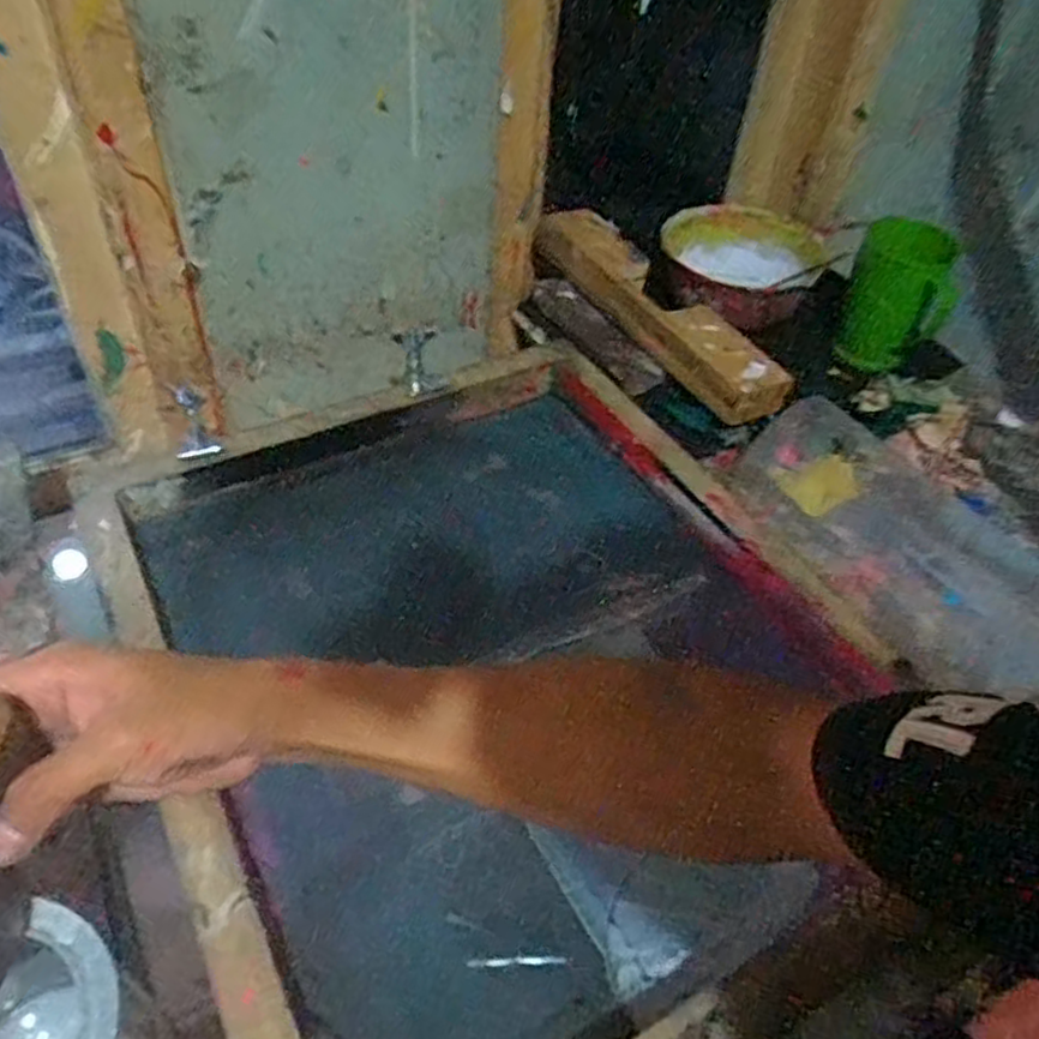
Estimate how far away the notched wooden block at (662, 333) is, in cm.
84.6
